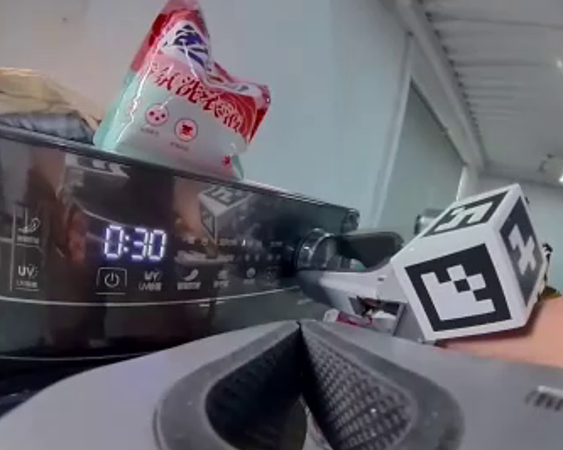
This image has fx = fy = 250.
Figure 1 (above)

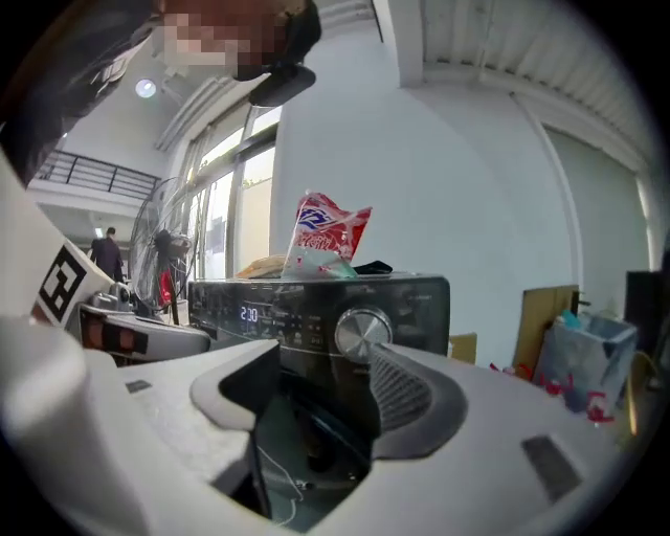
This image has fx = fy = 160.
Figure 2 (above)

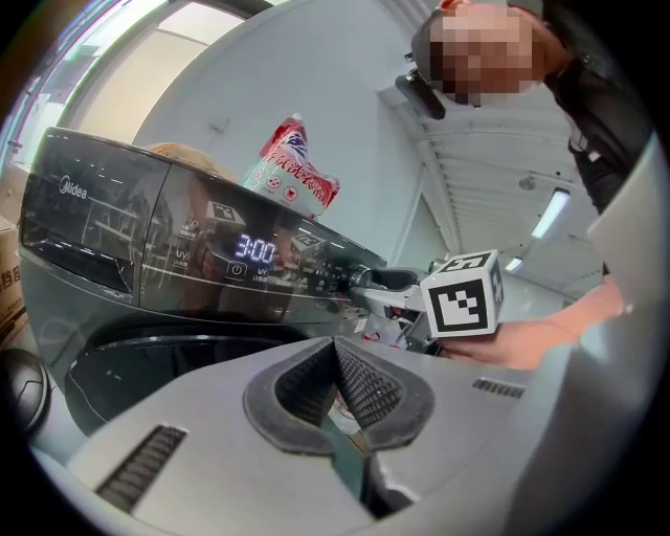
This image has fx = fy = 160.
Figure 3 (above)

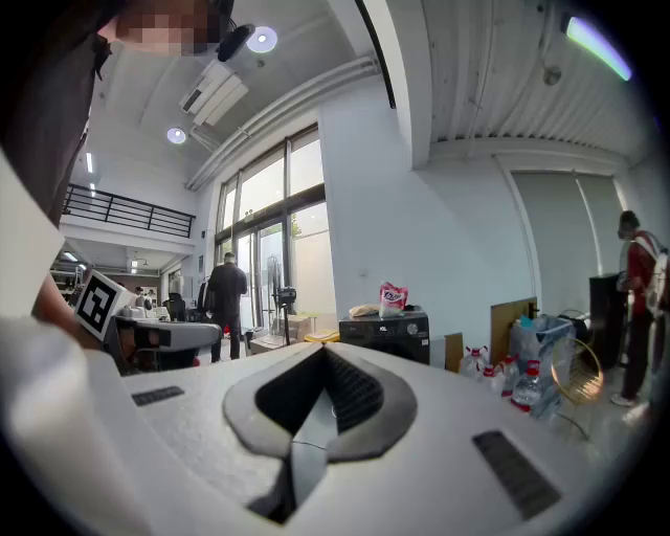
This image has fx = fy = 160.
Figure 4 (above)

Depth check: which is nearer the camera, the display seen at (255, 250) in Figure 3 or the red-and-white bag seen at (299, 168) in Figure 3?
The display
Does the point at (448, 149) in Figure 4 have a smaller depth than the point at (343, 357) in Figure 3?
No
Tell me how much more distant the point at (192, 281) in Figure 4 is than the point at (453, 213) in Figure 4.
2.11 metres
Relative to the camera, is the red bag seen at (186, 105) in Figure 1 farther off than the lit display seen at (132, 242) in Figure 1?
Yes
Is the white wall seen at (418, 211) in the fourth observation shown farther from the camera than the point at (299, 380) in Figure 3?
Yes
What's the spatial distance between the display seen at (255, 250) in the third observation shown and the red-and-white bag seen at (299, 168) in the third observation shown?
0.19 metres
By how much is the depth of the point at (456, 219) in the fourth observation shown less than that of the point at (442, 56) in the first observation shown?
0.53 metres
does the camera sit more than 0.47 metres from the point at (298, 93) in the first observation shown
Yes
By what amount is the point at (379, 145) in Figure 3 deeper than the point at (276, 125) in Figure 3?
0.54 metres
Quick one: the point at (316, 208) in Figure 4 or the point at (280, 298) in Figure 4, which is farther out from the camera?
The point at (316, 208) in Figure 4
